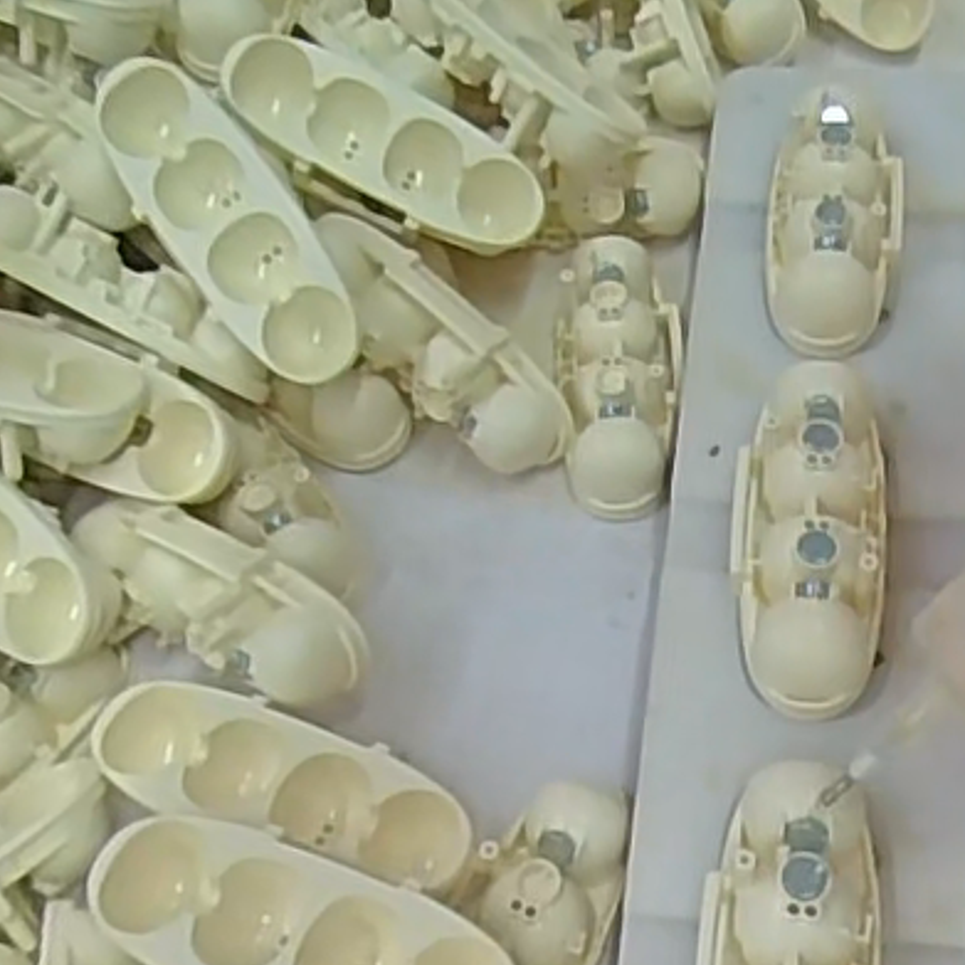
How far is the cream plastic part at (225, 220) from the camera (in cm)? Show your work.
Opposite edges: (112, 69), (348, 370)
Physical size ≈ 6.9 cm
Apparent size = sqrt((348 - 112)^2 + (370 - 69)^2) = 382 px
Focal length ≈ 1390 px
Depth = focal length * physical size / apparent size = 1390 * 6.9 / 382 = 25.1 cm
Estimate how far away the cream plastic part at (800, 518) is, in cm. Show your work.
Opposite edges: (809, 362), (809, 718)
Physical size ≈ 5.9 cm
Apparent size = 718 - 362 = 356 px
Depth = focal length * physical size / apparent size = 1390 * 5.9 / 356 = 23.0 cm
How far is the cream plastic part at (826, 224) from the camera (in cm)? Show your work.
Opposite edges: (842, 90), (824, 359)
Physical size ≈ 5.2 cm
Apparent size = sqrt((842 - 824)^2 + (359 - 90)^2) = 270 px
Depth = focal length * physical size / apparent size = 1390 * 5.2 / 270 = 26.8 cm
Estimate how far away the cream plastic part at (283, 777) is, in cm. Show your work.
Opposite edges: (96, 724), (473, 837)
Physical size ≈ 6.3 cm
Apparent size = sqrt((473 - 96)^2 + (837 - 724)^2) = 394 px
Depth = focal length * physical size / apparent size = 1390 * 6.3 / 394 = 22.2 cm
